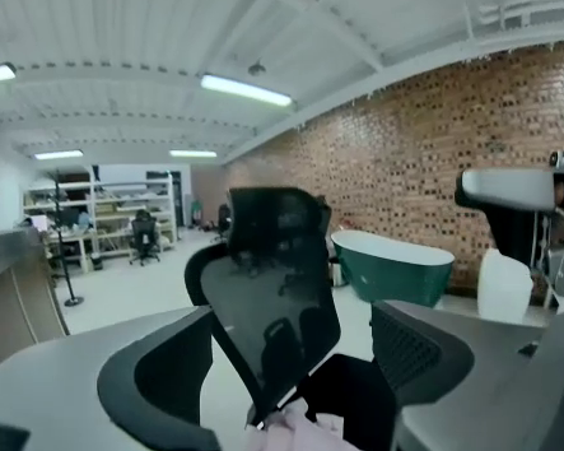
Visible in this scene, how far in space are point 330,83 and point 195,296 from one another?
3277mm

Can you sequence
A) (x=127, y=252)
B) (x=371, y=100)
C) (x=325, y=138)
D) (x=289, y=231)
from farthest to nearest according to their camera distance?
(x=127, y=252) > (x=325, y=138) > (x=371, y=100) > (x=289, y=231)

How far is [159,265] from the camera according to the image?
139.19 inches

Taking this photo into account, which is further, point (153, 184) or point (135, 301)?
point (153, 184)

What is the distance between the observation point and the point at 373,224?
89.88 inches

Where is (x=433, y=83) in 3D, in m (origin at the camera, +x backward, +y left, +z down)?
(-1.388, -1.616, -1.508)

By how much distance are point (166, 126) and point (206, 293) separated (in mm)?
4227

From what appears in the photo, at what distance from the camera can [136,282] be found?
8.928ft

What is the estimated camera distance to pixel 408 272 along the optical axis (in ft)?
4.891

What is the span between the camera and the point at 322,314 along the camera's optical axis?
619mm

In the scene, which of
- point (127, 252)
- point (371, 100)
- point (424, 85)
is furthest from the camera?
point (127, 252)

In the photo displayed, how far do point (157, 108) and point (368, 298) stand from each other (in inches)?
171.14

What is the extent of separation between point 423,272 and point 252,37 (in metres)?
2.899

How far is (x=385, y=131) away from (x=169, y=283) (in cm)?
366.3

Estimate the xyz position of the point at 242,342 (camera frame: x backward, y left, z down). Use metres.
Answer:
(-0.426, 0.096, 0.280)

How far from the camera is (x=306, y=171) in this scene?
3.135 metres

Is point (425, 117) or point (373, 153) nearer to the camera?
point (425, 117)

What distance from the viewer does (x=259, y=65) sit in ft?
5.316

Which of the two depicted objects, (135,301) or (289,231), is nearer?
(289,231)

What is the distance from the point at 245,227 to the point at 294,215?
17.6 cm

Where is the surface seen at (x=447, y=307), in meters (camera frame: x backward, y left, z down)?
(-1.437, -1.586, 0.837)

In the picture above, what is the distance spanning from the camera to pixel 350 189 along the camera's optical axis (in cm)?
249.6

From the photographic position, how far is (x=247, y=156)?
15.514 ft
